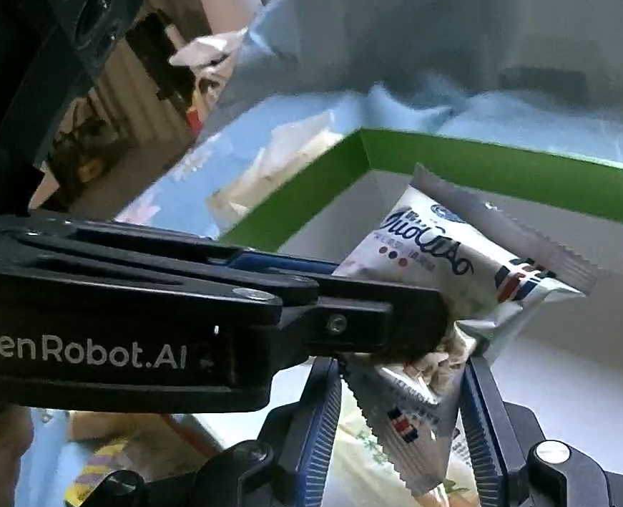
| further back: point column 599, row 402 or point column 136, row 65 | point column 136, row 65 |
| further back: point column 280, row 33 or point column 305, row 412 | point column 280, row 33 |
| further back: point column 498, row 40 or point column 516, row 341 | point column 498, row 40 |
| 3D distance between point column 516, row 341 and point column 305, row 412 (cm) | 15 |
| estimated 3D distance, point column 599, row 402 to point column 136, row 65 (cm) | 217 |
| point column 130, row 187 depth (cm) | 188 |
